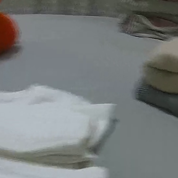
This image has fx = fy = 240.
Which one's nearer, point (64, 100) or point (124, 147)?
point (124, 147)

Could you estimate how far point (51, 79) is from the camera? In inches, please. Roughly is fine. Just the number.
18

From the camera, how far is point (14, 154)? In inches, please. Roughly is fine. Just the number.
9

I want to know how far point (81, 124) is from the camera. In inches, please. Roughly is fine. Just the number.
11

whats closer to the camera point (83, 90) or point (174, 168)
point (174, 168)

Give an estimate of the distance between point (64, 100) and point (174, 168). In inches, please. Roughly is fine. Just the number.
7

